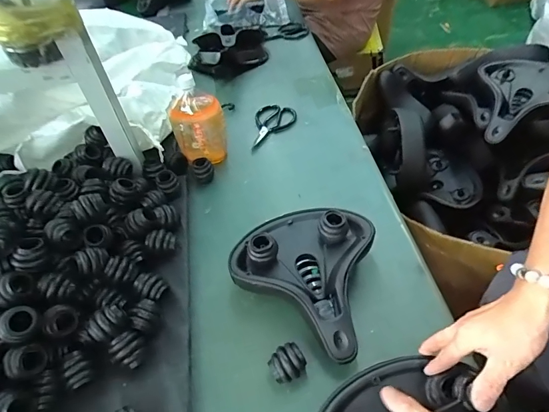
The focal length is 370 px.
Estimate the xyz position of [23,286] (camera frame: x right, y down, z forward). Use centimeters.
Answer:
(-36.6, 11.7, 54.2)

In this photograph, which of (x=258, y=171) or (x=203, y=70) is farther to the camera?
(x=203, y=70)

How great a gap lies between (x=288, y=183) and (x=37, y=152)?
54.0 cm

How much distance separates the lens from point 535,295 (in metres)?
0.371

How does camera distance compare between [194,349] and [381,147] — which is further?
[381,147]

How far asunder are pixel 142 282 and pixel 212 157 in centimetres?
34.2

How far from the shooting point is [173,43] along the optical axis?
1.077 meters

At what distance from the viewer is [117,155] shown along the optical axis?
75.3 centimetres

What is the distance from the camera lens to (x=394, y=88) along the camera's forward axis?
3.672ft

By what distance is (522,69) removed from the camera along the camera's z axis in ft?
3.122

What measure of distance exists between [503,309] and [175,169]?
2.126ft

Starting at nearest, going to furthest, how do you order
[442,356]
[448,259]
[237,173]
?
1. [442,356]
2. [448,259]
3. [237,173]

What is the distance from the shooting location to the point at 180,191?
77.0 centimetres

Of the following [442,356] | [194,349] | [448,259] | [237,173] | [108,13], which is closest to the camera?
[442,356]

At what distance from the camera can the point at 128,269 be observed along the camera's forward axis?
23.70 inches

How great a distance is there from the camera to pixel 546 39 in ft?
6.420

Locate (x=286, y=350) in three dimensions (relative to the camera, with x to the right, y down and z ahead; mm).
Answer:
(17, 206, 529)

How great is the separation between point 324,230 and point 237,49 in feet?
2.303

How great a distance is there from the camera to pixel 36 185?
64.3 centimetres

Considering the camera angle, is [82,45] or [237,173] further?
[237,173]

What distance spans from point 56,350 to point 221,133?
50.1 centimetres

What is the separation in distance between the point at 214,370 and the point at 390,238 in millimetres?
378

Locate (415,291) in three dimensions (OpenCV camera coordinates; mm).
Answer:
(232, 141, 611)
